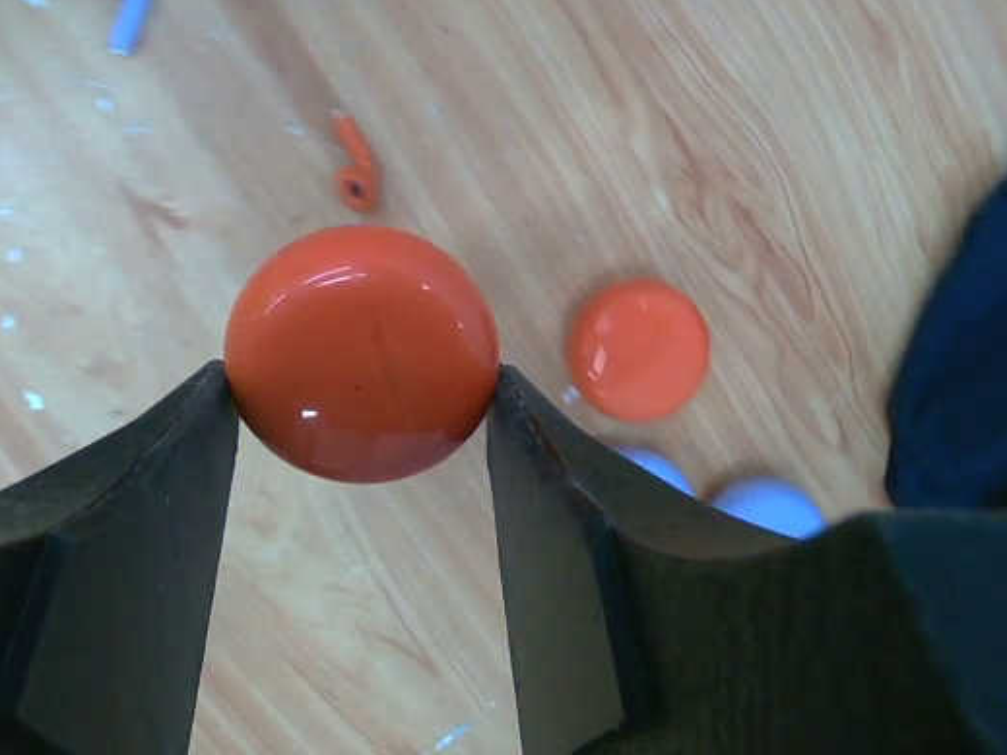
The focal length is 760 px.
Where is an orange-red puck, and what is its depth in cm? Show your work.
Pixel: (637, 348)
Opposite edges: (567, 350), (709, 350)
Size in pixels = 709 - 567 = 142 px
True size ≈ 4.7 cm
Distance from the camera = focal length * true size / size in pixels = 760 * 4.7 / 142 = 25.2 cm
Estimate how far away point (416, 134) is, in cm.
25.0
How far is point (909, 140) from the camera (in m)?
0.28
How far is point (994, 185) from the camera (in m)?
0.29
